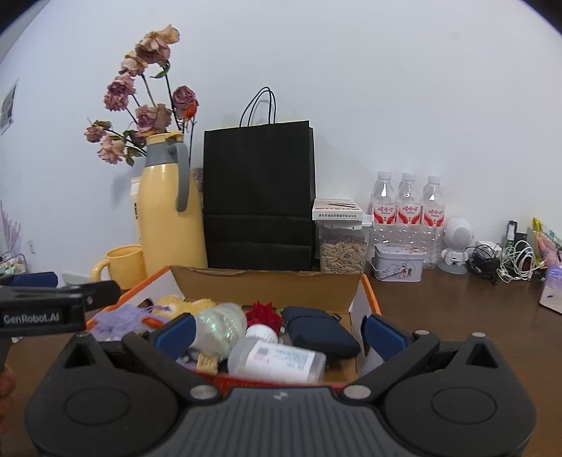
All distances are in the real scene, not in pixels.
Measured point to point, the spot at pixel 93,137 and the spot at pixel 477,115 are 1.030 meters apart.
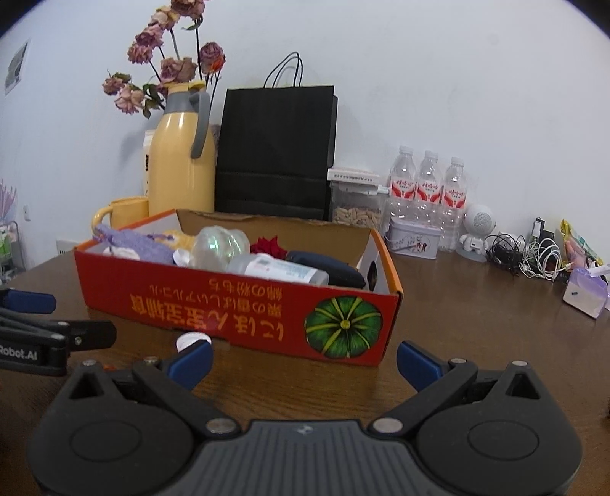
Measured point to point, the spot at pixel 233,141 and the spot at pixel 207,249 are 0.406 meters apart.
